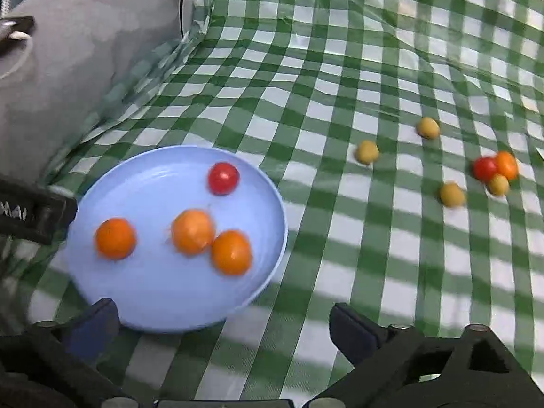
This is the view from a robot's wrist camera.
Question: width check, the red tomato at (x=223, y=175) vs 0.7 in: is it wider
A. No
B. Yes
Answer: B. Yes

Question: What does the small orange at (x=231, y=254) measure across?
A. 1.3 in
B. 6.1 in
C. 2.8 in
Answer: A. 1.3 in

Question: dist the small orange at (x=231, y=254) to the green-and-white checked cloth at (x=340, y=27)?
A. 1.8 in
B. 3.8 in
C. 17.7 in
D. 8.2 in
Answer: C. 17.7 in

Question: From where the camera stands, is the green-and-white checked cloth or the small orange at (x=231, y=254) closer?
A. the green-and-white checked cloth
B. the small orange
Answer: B. the small orange

